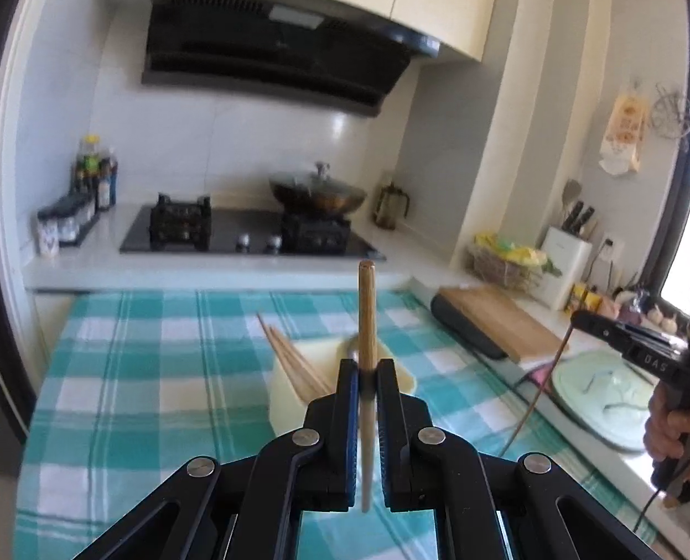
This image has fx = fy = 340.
[INFO] the cream utensil holder at pixel <285, 404> vs the wooden chopstick at pixel <366, 314> farther: The cream utensil holder.
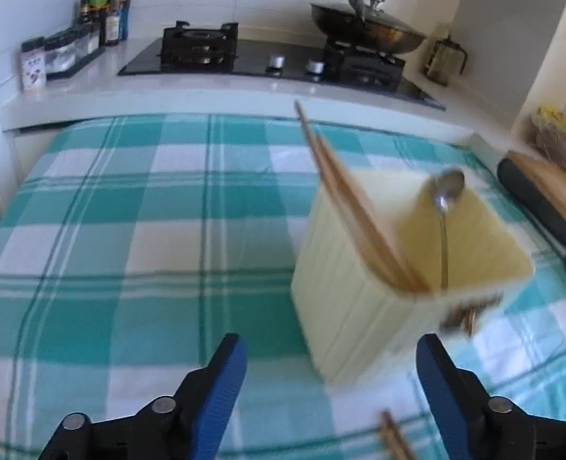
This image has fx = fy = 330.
[INFO] the metal spoon at pixel <444, 217> vs the checked tablecloth at pixel <118, 222> farther: The checked tablecloth.
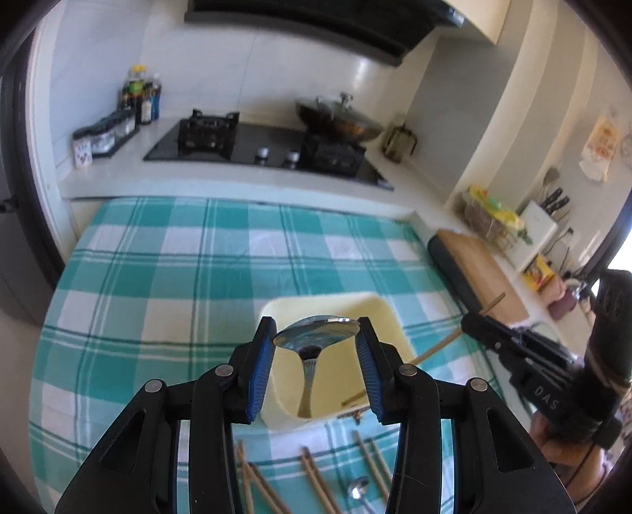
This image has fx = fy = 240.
[INFO] the polished metal spoon at pixel <316, 336> vs the worktop at pixel <189, 276> farther: The worktop.
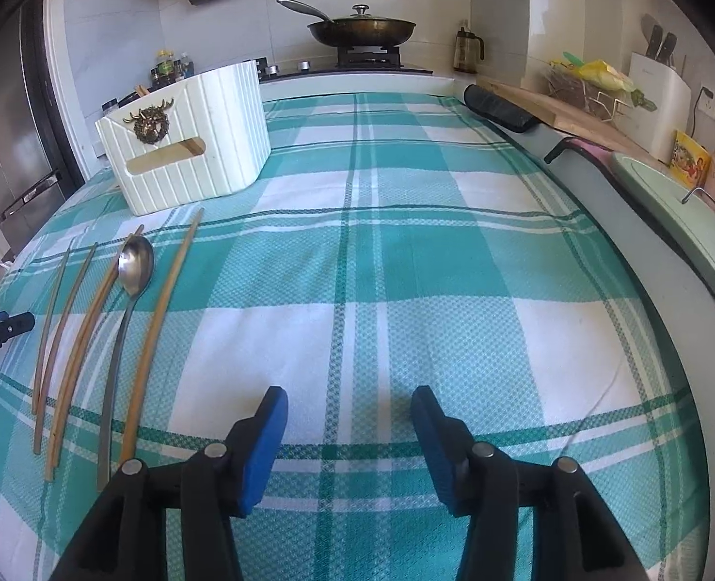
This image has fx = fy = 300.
[INFO] the brass stag ornament at pixel <148, 119> vs pixel <548, 417> farther: The brass stag ornament at pixel <148, 119>.
